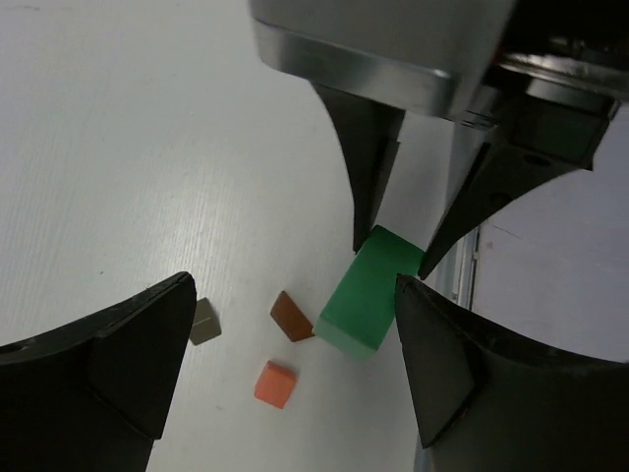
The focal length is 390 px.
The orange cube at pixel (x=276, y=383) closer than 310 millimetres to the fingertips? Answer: Yes.
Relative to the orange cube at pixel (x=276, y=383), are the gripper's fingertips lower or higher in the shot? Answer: Higher.
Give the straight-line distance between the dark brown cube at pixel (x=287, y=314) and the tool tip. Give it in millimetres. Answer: 219
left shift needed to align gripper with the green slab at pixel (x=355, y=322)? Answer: No.
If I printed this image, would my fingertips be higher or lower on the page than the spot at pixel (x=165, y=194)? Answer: Lower.
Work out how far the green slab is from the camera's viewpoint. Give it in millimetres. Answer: 178
